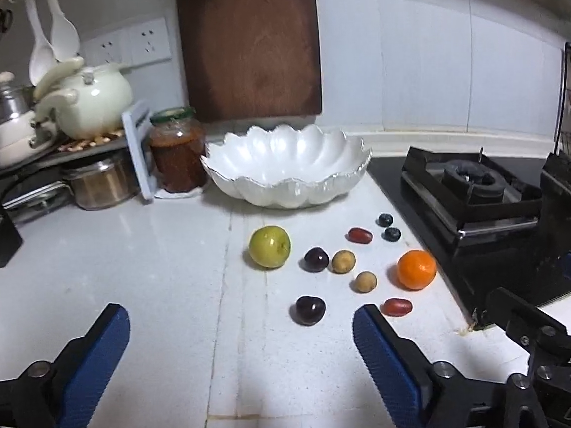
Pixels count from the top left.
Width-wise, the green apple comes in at 4.6 cm.
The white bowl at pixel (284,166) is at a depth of 57.8 cm.
